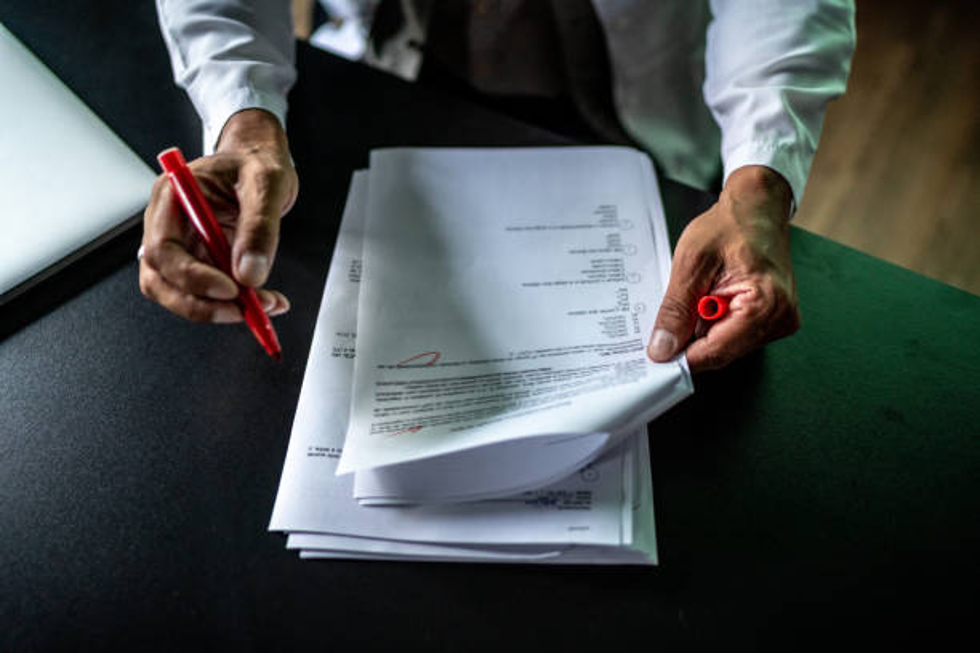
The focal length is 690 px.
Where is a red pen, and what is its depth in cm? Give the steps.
Position in the image: (216, 244)
Edges: (165, 151), (279, 359)
Apparent size = sqrt((279 - 165)**2 + (359 - 151)**2) = 237 px
Physical size ~ 13.2 cm
Depth = focal length * physical size / apparent size = 690 * 13.2 / 237 = 38.4 cm
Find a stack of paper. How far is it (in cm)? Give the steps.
Position in the image: (485, 362)
Edges: (409, 557), (572, 148)
Apparent size = sqrt((572 - 409)**2 + (557 - 148)**2) = 440 px
Physical size ~ 25.3 cm
Depth = focal length * physical size / apparent size = 690 * 25.3 / 440 = 39.7 cm
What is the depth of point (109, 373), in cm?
41.2
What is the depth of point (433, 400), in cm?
38.5
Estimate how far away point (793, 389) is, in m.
0.412
